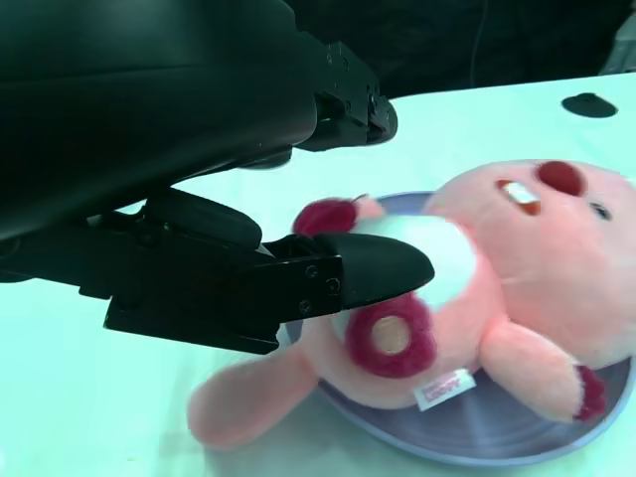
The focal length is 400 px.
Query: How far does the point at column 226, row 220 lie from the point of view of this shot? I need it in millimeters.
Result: 99 millimeters
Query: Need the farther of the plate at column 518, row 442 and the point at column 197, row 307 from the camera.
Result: The plate at column 518, row 442
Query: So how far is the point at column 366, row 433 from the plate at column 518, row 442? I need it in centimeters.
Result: 7.8 centimeters
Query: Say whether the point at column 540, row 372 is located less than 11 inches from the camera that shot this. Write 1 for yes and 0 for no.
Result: 1
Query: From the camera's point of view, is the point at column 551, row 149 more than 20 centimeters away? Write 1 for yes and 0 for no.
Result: 1
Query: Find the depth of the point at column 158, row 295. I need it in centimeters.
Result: 8.6 centimeters
